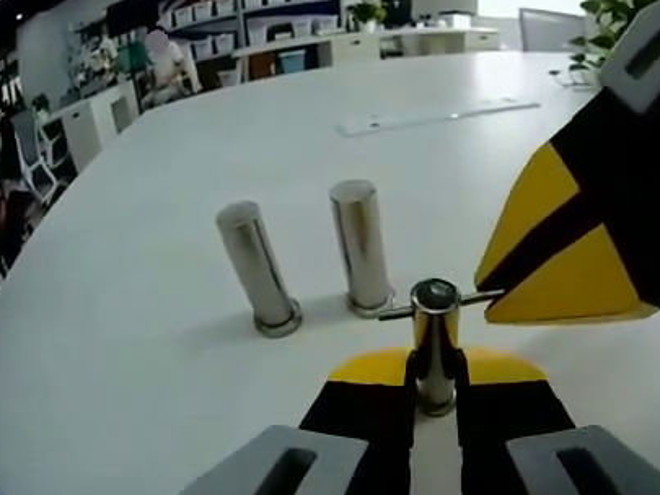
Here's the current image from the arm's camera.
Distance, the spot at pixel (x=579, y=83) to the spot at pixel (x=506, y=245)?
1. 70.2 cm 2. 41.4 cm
1
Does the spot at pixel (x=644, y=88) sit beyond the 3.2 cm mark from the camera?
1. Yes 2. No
1
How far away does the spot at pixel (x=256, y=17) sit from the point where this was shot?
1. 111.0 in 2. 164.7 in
2
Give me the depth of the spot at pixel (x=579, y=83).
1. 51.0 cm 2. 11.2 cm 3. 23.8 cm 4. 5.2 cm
1
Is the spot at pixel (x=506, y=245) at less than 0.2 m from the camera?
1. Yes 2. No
1
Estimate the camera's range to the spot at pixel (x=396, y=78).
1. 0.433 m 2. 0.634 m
2
